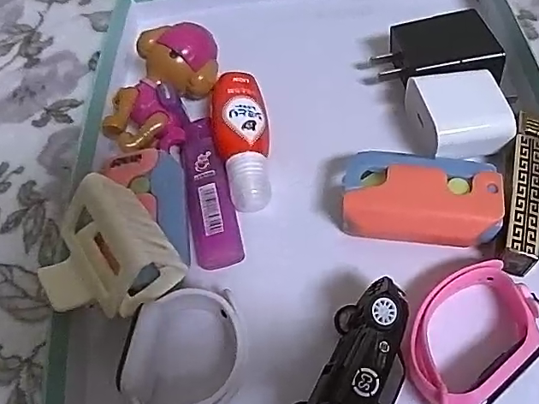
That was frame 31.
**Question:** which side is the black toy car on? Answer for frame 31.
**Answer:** right

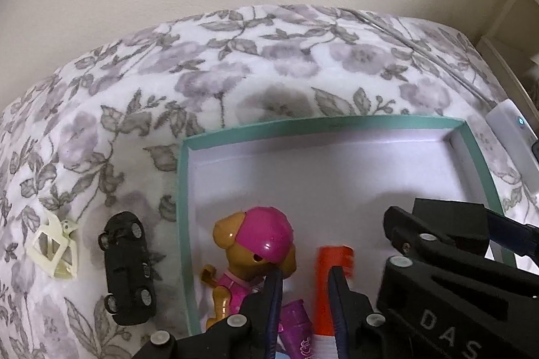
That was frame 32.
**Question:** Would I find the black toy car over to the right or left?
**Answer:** left

